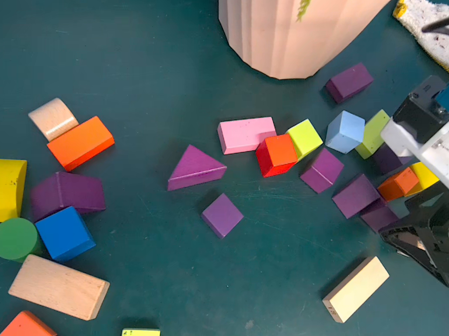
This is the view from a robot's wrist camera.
the cube breadth = 3.0cm
3D dist the cube at (222, 215) to the wedge at (196, 167) = 4.8cm
